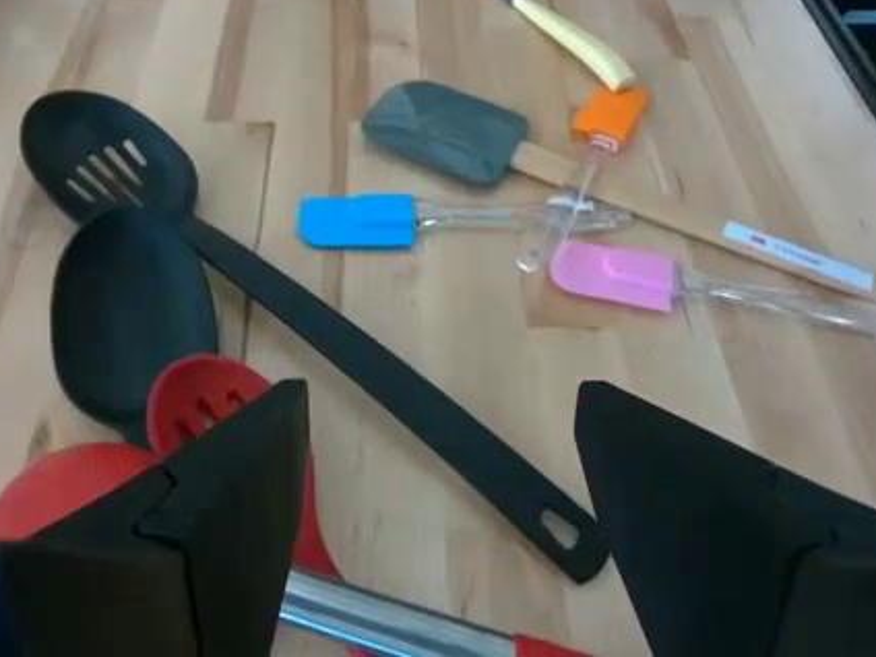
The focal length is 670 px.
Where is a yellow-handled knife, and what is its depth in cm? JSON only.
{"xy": [532, 7], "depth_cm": 45.0}
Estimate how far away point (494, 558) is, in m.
0.256
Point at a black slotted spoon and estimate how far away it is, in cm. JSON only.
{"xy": [110, 149], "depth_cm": 36.3}
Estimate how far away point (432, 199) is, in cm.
36.0
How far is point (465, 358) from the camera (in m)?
0.306
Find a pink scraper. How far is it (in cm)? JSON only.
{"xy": [614, 275], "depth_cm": 32.7}
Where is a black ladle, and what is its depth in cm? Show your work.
Location: (131, 317)
Edges: (66, 393), (185, 240)
Size in the image = √((185 − 66)² + (393 − 240)²) = 194 px
Actual size ≈ 8.4 cm
Distance = focal length × actual size / size in the image = 670 × 8.4 / 194 = 29.0 cm
